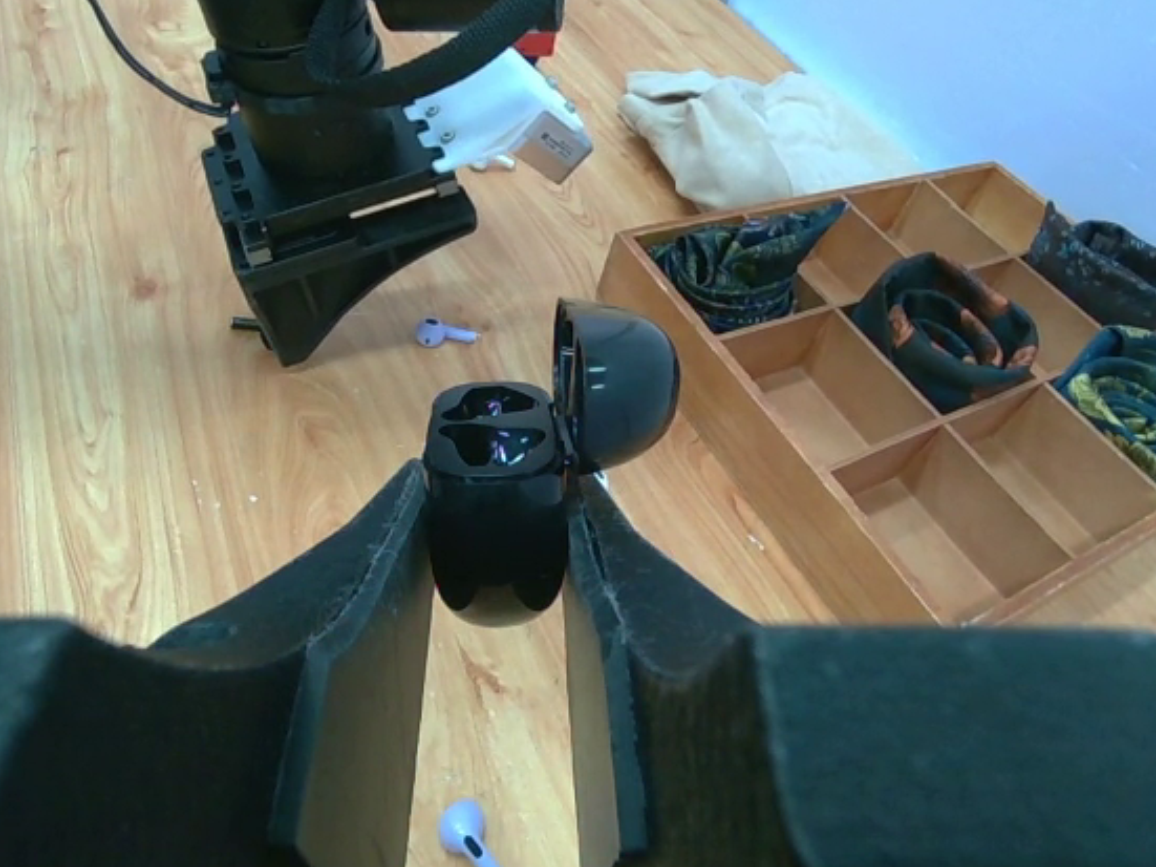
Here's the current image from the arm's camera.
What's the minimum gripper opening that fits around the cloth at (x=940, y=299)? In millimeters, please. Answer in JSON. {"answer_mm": 83}
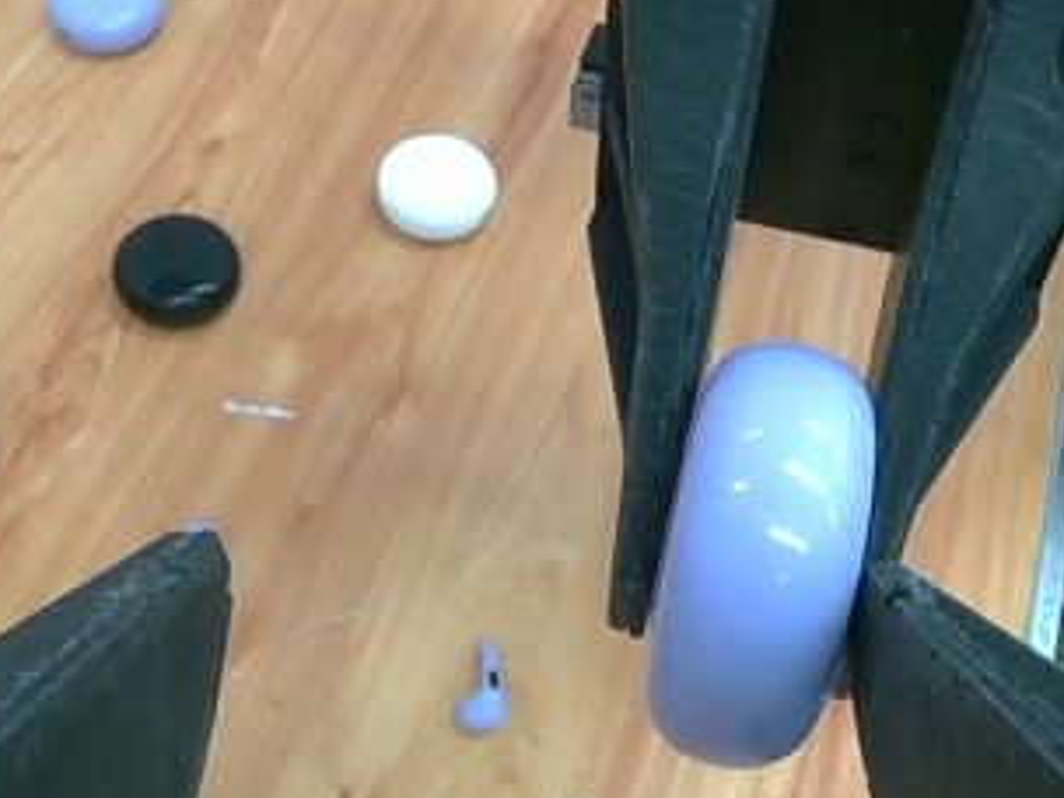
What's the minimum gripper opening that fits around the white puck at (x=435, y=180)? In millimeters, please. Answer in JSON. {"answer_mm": 47}
